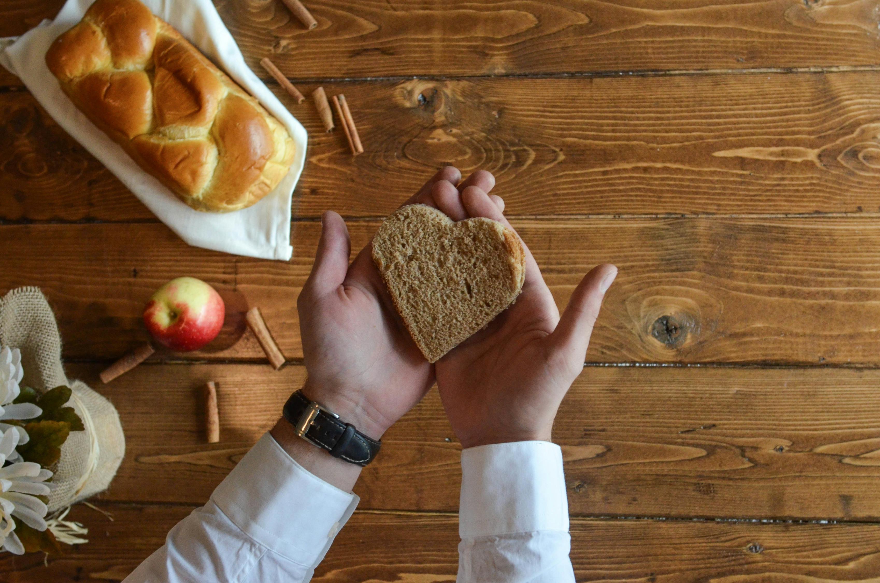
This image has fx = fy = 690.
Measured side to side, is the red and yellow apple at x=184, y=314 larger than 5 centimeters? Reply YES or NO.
YES
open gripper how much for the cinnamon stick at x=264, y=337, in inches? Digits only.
0.5
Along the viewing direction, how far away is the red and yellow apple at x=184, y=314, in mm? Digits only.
585
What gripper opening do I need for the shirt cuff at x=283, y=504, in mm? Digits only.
81
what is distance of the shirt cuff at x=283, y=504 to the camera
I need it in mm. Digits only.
458
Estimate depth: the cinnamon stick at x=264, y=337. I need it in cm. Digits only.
61.2
